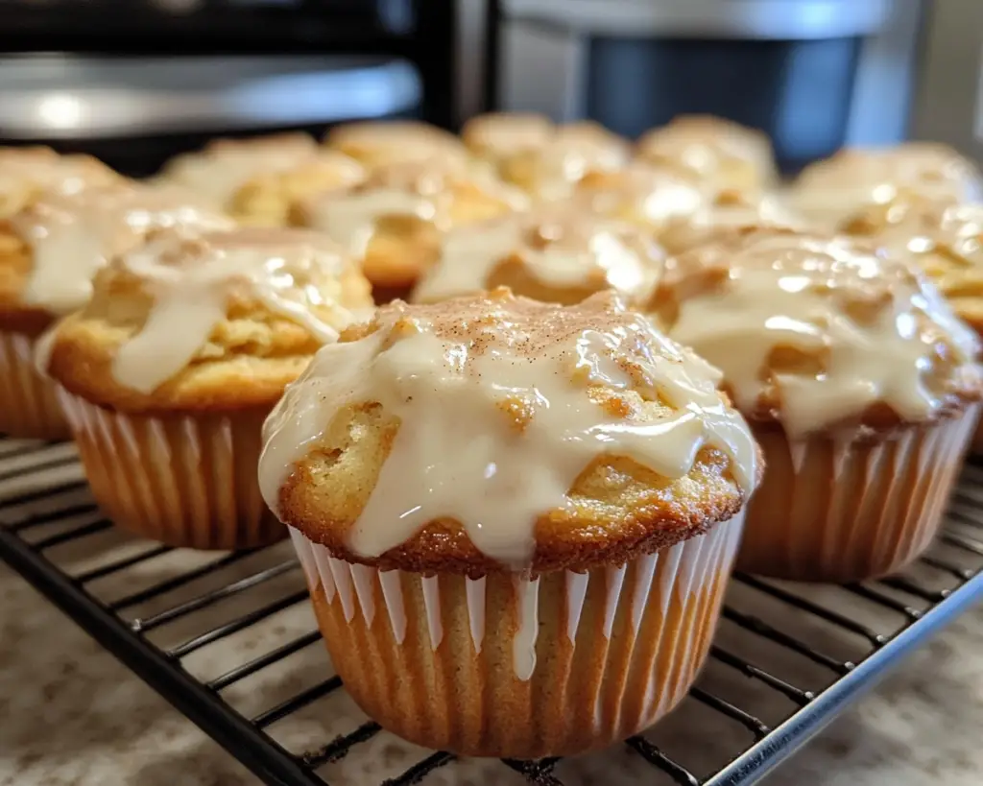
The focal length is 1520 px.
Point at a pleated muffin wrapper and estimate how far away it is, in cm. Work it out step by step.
Pixel: (522, 645)
Endpoints: (333, 656), (710, 636)
Size in pixels = sqrt((710 - 333)^2 + (656 - 636)^2) = 378 px
Actual size ≈ 5.7 cm
Distance from the camera = focal length * actual size / size in pixels = 1520 * 5.7 / 378 = 22.9 cm
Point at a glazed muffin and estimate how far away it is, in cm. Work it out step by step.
Pixel: (511, 518)
Endpoints: (311, 365), (700, 663)
Size in pixels = sqrt((700 - 311)^2 + (663 - 365)^2) = 490 px
Actual size ≈ 7.2 cm
Distance from the camera = focal length * actual size / size in pixels = 1520 * 7.2 / 490 = 22.3 cm
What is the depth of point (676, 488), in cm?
21.7
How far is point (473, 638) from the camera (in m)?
0.222
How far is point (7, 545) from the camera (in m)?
0.258
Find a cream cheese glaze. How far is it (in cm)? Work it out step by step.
Pixel: (503, 412)
Endpoints: (263, 436), (720, 396)
Size in pixels = sqrt((720 - 263)^2 + (436 - 396)^2) = 459 px
Actual size ≈ 6.6 cm
Distance from the camera = focal length * actual size / size in pixels = 1520 * 6.6 / 459 = 21.9 cm
